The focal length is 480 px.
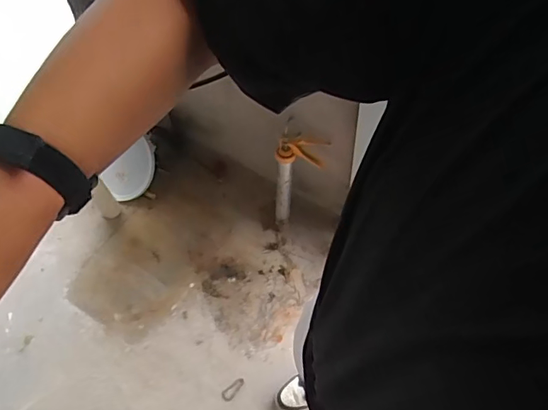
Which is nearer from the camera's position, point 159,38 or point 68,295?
point 159,38

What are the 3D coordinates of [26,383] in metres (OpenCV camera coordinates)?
(-0.826, 0.599, 1.601)

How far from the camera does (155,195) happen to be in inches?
74.05

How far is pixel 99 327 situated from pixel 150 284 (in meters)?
0.227

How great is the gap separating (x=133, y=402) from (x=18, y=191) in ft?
4.764

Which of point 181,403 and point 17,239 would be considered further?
point 181,403

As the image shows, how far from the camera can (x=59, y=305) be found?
1.713 metres

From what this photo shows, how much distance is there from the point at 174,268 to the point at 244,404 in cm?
56.2

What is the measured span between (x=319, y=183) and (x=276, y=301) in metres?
0.489

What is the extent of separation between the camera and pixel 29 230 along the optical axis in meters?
0.292

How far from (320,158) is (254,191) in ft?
1.647

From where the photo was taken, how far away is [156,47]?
0.320 metres

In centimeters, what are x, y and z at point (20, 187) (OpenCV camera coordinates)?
(-15.1, -1.1, 28.5)

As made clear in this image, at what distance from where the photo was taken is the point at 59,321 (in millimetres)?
1688

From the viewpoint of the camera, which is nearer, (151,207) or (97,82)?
(97,82)

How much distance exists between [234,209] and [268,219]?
15.3cm

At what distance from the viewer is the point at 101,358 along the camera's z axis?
163.1cm

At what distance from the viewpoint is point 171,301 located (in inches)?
69.19

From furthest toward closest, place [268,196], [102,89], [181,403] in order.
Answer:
[268,196] → [181,403] → [102,89]

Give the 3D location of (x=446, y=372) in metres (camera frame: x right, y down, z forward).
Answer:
(0.120, 0.117, 0.333)

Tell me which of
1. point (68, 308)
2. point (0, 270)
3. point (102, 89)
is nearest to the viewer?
point (0, 270)

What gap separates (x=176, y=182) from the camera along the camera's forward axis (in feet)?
6.221

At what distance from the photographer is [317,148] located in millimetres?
1515
